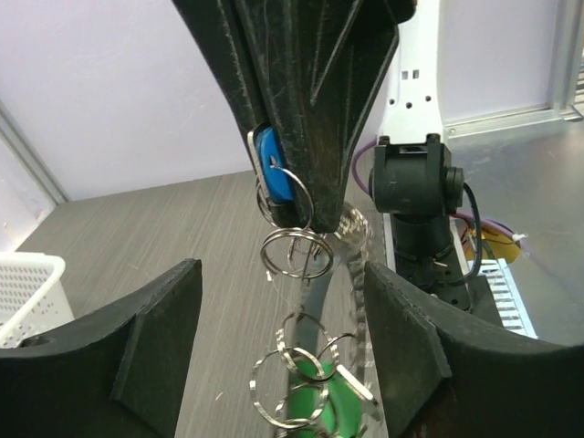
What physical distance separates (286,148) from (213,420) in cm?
35.6

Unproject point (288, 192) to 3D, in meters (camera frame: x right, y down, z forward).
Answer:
(-0.001, -0.008, 0.112)

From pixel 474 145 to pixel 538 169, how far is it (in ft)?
0.36

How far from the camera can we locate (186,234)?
2.129ft

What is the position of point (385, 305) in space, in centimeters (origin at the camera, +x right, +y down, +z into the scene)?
(2.7, 2.5, 11.4)

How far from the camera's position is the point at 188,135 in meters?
0.76

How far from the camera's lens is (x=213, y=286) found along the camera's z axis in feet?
1.74

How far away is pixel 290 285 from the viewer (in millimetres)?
496

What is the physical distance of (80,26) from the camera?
659 millimetres

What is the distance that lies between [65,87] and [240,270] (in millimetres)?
510

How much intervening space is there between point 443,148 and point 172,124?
54.6cm

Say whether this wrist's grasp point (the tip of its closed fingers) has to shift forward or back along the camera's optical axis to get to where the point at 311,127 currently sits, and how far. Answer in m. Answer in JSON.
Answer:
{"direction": "back", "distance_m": 0.040}

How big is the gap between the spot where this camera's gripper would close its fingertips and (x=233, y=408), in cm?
29.4

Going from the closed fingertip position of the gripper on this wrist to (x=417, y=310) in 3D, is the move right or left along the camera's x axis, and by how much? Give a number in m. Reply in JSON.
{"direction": "right", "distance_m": 0.033}

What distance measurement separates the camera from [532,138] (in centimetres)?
59.7

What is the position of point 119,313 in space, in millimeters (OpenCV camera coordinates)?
(-40, 22, 90)

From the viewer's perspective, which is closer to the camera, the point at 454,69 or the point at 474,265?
the point at 474,265

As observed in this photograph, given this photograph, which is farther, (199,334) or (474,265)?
(199,334)

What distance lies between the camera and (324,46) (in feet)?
0.38

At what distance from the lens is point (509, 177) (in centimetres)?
54.1

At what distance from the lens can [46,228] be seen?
0.80 metres

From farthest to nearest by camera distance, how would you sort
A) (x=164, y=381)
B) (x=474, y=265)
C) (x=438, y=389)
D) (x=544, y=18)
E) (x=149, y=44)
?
(x=149, y=44)
(x=544, y=18)
(x=474, y=265)
(x=164, y=381)
(x=438, y=389)

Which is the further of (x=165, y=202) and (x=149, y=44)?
(x=165, y=202)

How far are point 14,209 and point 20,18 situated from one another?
1.208 feet

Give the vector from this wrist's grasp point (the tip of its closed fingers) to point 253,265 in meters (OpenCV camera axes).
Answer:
(-0.050, 0.046, 0.394)

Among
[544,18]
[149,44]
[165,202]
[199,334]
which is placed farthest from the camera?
[165,202]

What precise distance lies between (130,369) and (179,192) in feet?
2.35
